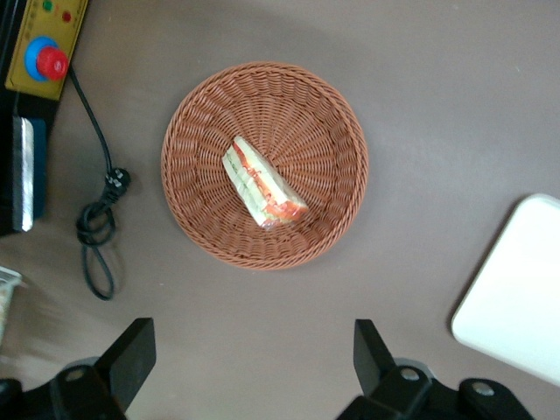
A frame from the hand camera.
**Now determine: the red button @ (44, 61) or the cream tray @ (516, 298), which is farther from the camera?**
the cream tray

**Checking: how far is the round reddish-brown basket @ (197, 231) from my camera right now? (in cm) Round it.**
roughly 51 centimetres

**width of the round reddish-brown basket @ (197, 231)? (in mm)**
roughly 294 millimetres

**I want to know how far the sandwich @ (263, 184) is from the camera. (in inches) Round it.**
roughly 17 inches

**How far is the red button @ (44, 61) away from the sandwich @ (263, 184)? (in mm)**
roughly 332 millimetres

